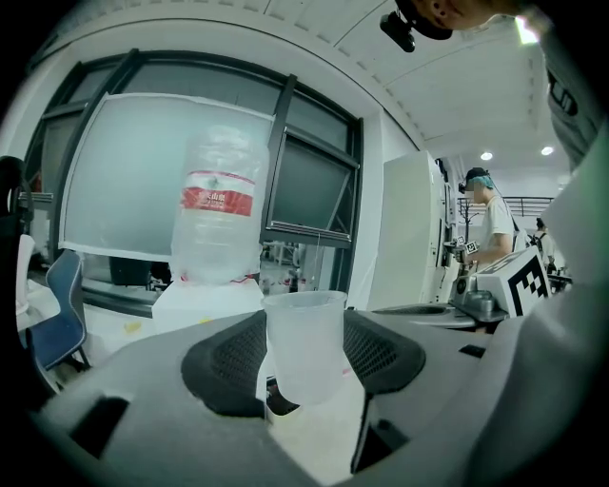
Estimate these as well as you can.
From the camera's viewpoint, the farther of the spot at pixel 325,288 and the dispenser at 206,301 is the spot at pixel 325,288.
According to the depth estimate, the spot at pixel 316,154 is 1.206 m from the camera.
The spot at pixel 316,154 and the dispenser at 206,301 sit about 1.363 m from each other.
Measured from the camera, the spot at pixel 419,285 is 0.815 m away.
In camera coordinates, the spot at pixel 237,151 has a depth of 0.316 m.
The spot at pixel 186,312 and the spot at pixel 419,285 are 1.204 m apart.
